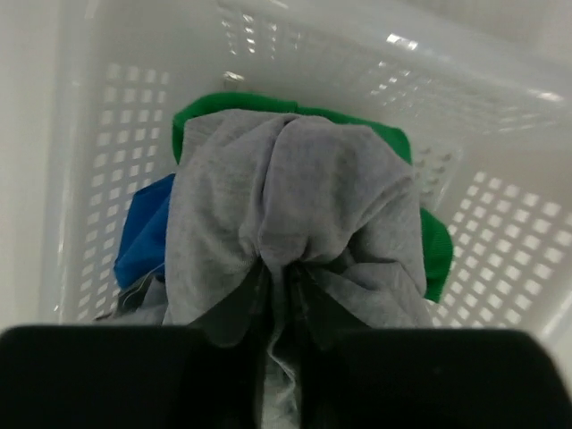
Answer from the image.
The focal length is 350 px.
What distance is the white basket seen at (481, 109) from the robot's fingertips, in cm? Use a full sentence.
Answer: Measured at the fingertips, my distance to the white basket seen at (481, 109) is 12.8 cm.
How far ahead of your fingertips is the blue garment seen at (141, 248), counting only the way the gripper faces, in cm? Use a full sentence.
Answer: Ignoring sideways offset, the blue garment seen at (141, 248) is ahead of the fingertips along the tool axis by 2.6 cm.
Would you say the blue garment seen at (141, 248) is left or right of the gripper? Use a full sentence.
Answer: For alignment with the blue garment seen at (141, 248), the direction of travel is left.
